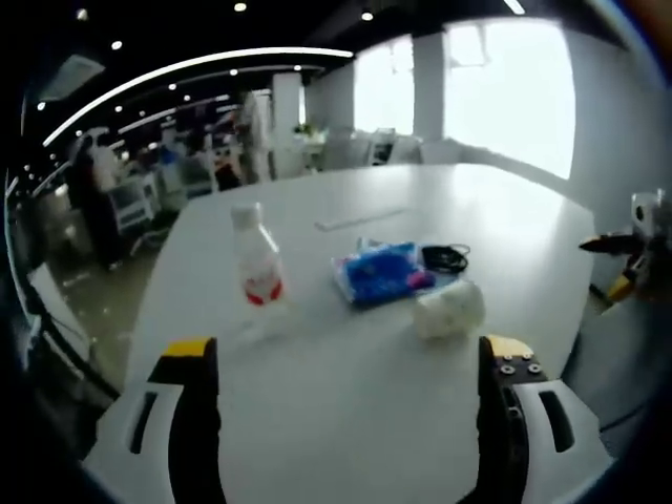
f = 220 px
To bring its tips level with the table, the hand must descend 5.5 in.
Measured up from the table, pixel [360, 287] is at 1.1 in.
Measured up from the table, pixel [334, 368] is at 0.0 in.
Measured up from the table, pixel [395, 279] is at 1.0 in.
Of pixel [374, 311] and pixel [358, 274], pixel [374, 311] is lower.
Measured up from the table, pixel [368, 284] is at 1.1 in.
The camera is 9.8 in above the table.
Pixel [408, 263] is 1.5 in above the table.
